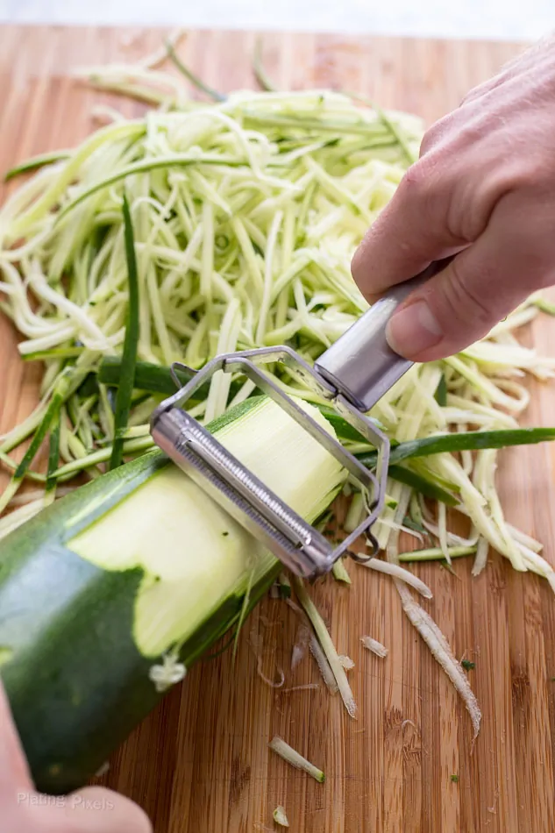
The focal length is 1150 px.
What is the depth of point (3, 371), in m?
0.47
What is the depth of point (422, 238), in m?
0.35
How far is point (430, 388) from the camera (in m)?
0.45
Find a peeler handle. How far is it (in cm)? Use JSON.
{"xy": [371, 349], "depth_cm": 35.5}
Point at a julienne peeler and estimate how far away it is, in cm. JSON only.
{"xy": [335, 385], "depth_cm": 35.9}
